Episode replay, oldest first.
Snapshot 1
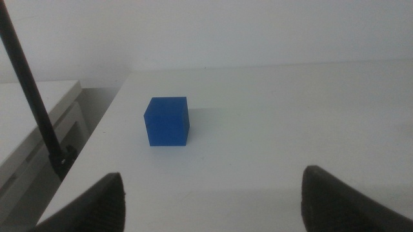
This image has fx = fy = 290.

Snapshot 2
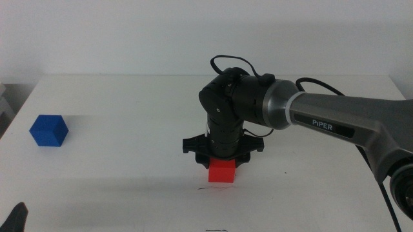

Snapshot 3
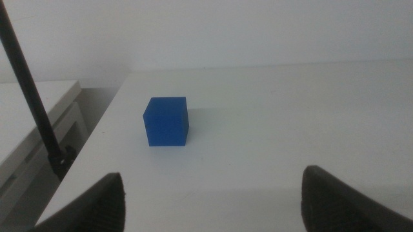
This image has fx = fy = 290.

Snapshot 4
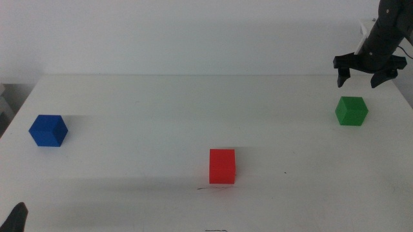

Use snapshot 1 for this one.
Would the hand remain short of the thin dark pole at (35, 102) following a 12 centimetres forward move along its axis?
Yes.
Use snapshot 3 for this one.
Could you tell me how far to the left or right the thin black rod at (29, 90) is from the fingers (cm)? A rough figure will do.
Probably 25 centimetres left.
